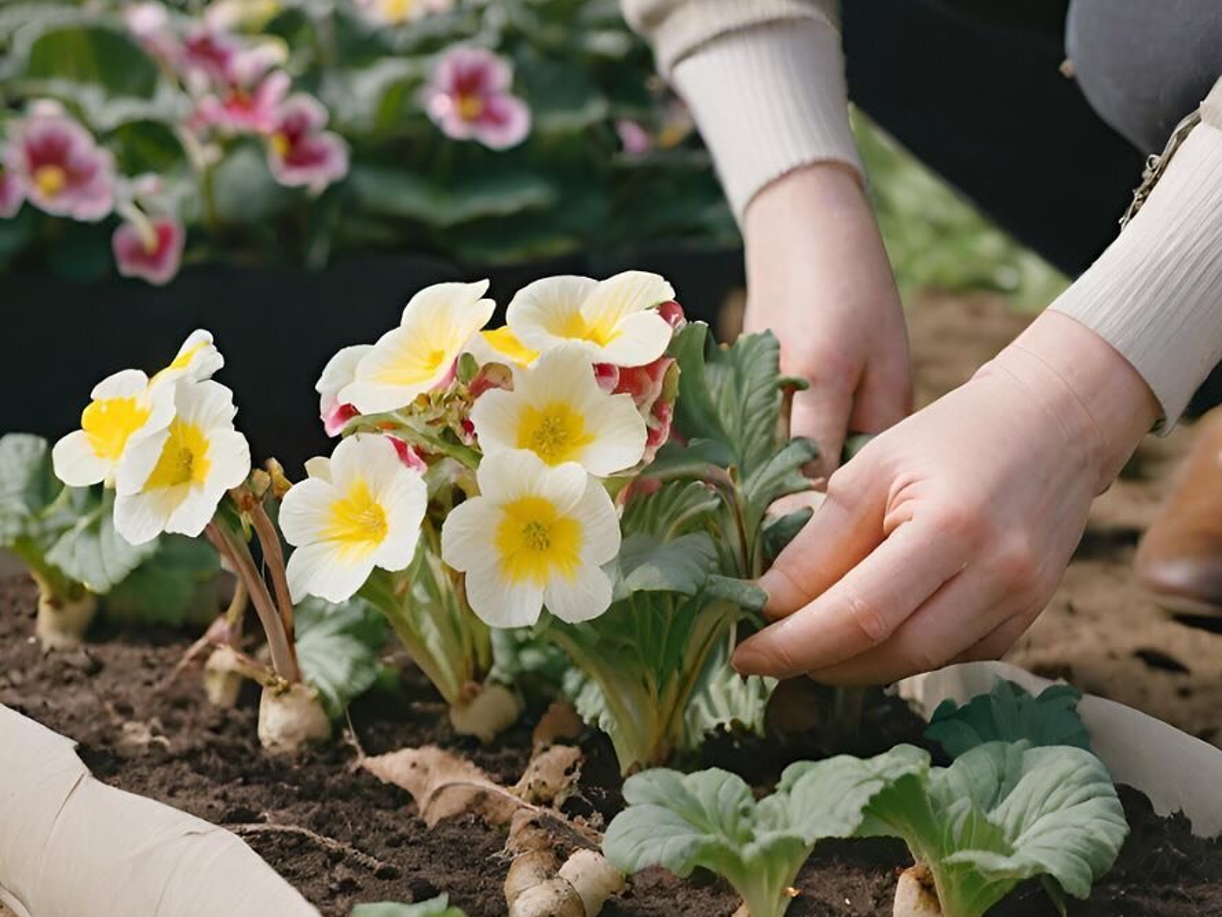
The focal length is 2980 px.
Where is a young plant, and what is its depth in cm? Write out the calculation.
Pixel: (745, 847)
Endpoints: (626, 870), (921, 752)
Apparent span = sqrt((921 - 626)**2 + (870 - 752)**2) = 318 px
True span ~ 10.9 cm
Depth = focal length * true span / apparent span = 2980 * 10.9 / 318 = 102.1 cm
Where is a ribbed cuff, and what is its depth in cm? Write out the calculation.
Pixel: (769, 103)
Endpoints: (717, 172), (830, 26)
Apparent span = sqrt((830 - 717)**2 + (172 - 26)**2) = 185 px
True span ~ 8.2 cm
Depth = focal length * true span / apparent span = 2980 * 8.2 / 185 = 132.1 cm
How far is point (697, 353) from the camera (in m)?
1.190
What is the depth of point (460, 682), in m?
1.233
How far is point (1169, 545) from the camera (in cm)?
155.5
